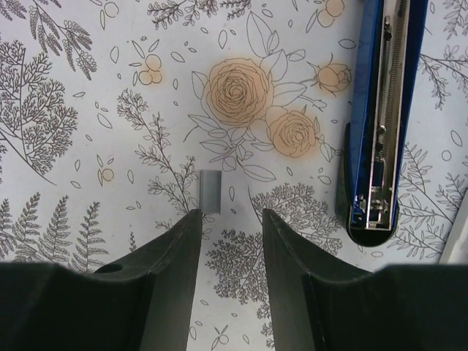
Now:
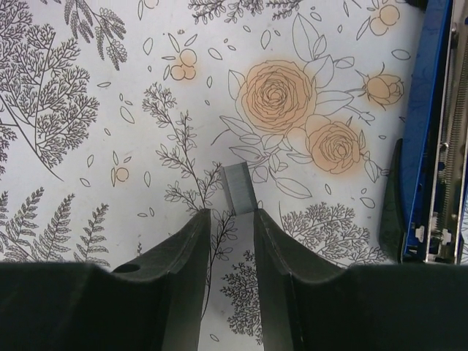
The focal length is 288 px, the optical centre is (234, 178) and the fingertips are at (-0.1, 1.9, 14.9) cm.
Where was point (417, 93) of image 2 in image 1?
[361, 80]
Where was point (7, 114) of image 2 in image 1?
out of view
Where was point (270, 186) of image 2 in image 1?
[239, 173]
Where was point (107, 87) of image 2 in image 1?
[82, 96]
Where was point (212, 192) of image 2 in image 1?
[189, 183]
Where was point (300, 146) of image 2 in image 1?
[262, 136]
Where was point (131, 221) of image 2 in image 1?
[121, 214]
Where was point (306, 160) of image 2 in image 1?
[269, 147]
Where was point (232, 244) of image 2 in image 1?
[211, 226]
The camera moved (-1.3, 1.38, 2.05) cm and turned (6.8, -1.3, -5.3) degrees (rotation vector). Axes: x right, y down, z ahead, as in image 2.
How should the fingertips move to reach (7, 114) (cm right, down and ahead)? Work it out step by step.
Match in image 1: out of view, so can't triangulate
Estimated depth: about 15.7 cm
Right of the camera: about -12.5 cm
Down from the camera: about -3.6 cm
From the fingertips = (right, down, depth) - fingertips = (-12.5, -3.6, 15.7) - (-0.1, 1.9, 14.9) = (-12.4, -5.5, 0.8) cm
Between the fingers? no
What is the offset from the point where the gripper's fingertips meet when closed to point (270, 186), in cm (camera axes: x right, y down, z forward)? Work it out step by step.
Match in image 1: (239, 173)
Lens distortion: small
Without the rotation = (239, 173) rotated by (-6.8, 1.3, 5.3) degrees = (244, 208)
Parallax in x = 244 - 270 = -26 px
Pixels from centre = 244 - 234 = 10 px
Depth = (focal length * move right - pixels from centre * move ahead) / parallax = (288 * (-1.3) - 10 * 2.05) / (-26) = (-374.4 - 20.5) / (-26) = -394.9 / (-26) = 15.2 cm
Right of the camera = (x - centre x) * depth / focal length = (270 - 234) * 15.2 / 288 = 1.9 cm
Down from the camera = (y - centre y) * depth / focal length = (186 - 178) * 15.2 / 288 = 0.4 cm
From the fingertips = (right, down, depth) - fingertips = (1.9, 0.4, 15.2) - (-0.1, 1.9, 14.9) = (2.0, -1.5, 0.3) cm
Between the fingers? maybe
